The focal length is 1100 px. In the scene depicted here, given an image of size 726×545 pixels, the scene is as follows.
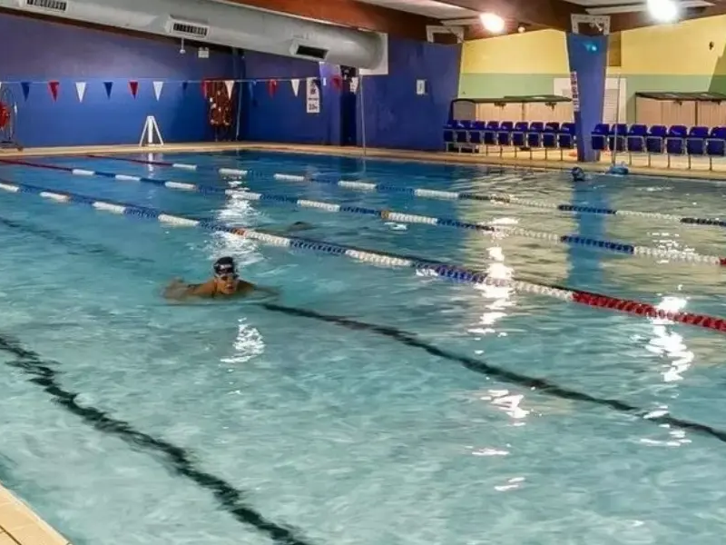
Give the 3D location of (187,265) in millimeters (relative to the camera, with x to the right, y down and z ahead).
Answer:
(-1358, -53, 8471)

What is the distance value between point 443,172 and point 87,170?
5801 mm

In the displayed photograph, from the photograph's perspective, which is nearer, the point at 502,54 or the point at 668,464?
the point at 668,464

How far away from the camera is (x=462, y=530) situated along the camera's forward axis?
3.44 meters

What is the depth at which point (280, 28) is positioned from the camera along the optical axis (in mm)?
20620

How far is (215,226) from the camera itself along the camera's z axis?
35.1ft

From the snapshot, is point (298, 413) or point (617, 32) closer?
point (298, 413)

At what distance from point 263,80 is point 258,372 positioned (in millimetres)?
20986

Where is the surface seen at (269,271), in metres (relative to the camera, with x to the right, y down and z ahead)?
(-0.70, -0.01, 8.21)

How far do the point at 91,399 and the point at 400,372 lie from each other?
4.80 ft

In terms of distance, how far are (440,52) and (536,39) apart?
3.37 metres

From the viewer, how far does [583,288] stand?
7462mm

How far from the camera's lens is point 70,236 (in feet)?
33.0

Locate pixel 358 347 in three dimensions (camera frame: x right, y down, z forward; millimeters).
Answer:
(-22, 397, 5838)

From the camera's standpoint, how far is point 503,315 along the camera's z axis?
6555 mm

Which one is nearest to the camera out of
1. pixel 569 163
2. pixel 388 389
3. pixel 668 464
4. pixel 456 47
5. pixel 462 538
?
pixel 462 538

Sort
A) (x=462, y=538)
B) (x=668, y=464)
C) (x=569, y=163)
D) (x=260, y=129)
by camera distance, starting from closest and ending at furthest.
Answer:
(x=462, y=538)
(x=668, y=464)
(x=569, y=163)
(x=260, y=129)

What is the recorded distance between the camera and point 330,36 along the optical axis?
2127cm

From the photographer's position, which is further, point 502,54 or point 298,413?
point 502,54

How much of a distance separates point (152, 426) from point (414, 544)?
61.1 inches

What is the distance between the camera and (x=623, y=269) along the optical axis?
8241 mm

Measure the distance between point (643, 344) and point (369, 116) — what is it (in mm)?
17947

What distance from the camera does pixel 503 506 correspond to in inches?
143
